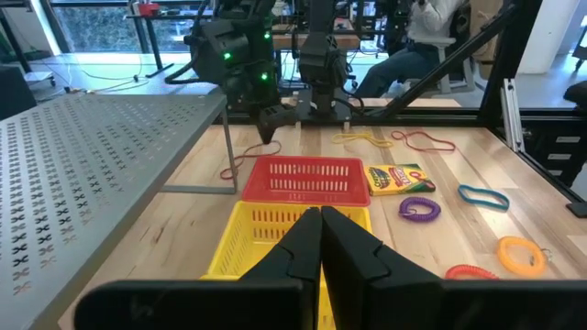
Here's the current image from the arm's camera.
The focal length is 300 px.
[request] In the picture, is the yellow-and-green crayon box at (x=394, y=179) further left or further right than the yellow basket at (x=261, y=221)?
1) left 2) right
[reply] 2) right
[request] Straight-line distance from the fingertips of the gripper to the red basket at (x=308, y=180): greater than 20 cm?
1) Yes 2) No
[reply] 1) Yes
